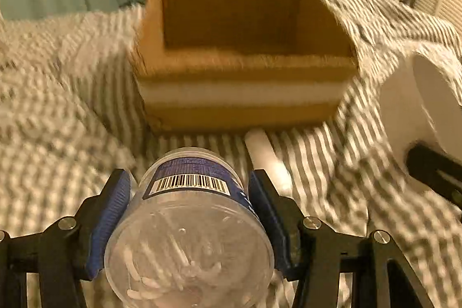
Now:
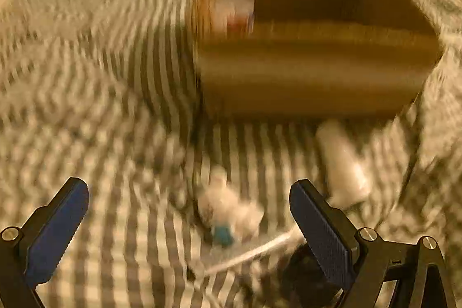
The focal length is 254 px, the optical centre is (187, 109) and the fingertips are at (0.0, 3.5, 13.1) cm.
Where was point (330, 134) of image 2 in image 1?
[255, 142]
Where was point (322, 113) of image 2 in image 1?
[251, 125]
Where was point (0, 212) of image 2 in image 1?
out of view
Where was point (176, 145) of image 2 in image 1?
[127, 154]
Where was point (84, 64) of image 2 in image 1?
[54, 90]
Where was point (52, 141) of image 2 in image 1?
[32, 154]
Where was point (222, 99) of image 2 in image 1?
[161, 119]
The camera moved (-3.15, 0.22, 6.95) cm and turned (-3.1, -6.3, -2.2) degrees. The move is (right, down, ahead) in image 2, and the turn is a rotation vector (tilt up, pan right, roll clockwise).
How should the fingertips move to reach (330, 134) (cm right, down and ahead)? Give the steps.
In image 1: (255, 142)
Lens distortion: too large to triangulate
Depth by eye: about 24.8 cm
Right of the camera: about 15.7 cm
Down from the camera: about 2.8 cm
From the fingertips = (right, down, depth) - fingertips = (15.7, 2.8, 24.8) - (0.0, 3.5, 13.1) = (15.7, -0.7, 11.7) cm
Is that point where the fingertips would close? no
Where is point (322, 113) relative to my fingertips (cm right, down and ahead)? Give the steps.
In image 1: (251, 125)
Lens distortion: too large to triangulate
Depth by eye: about 25.3 cm
Right of the camera: about 14.9 cm
Down from the camera: about 0.5 cm
From the fingertips = (right, down, depth) - fingertips = (14.9, 0.5, 25.3) - (0.0, 3.5, 13.1) = (14.9, -3.0, 12.2) cm
Is that point where the fingertips would close? no
